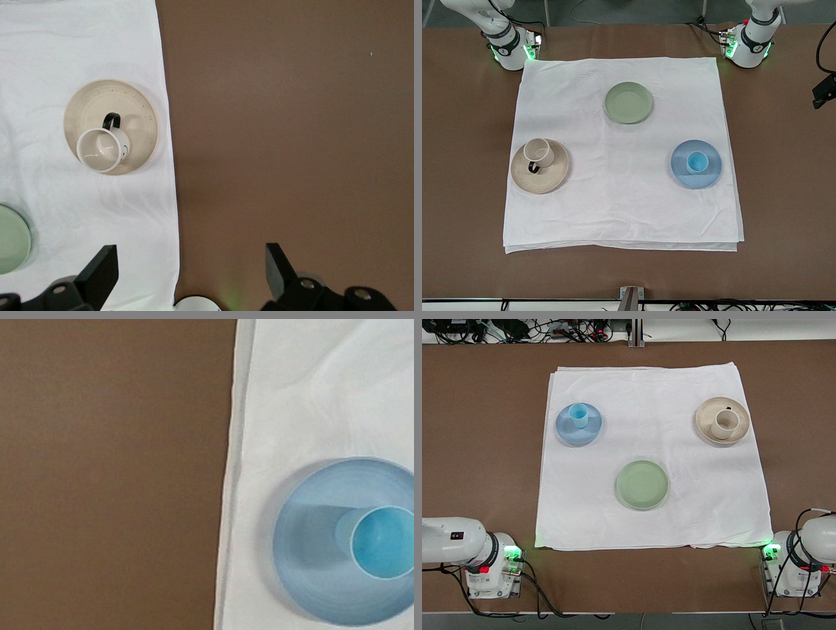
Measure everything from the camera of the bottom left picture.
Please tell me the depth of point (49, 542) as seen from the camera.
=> Somewhere near 60.0 cm.
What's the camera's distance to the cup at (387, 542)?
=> Approximately 58.8 cm.
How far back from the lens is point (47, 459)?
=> It's 59.8 cm away.
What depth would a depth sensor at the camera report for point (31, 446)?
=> The camera is 59.6 cm from point (31, 446).
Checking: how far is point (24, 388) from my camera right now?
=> I'd say 59.4 cm.
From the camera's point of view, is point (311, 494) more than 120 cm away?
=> no
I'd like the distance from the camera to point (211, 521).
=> 61.4 cm.
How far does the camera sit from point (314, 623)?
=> Somewhere near 62.4 cm.
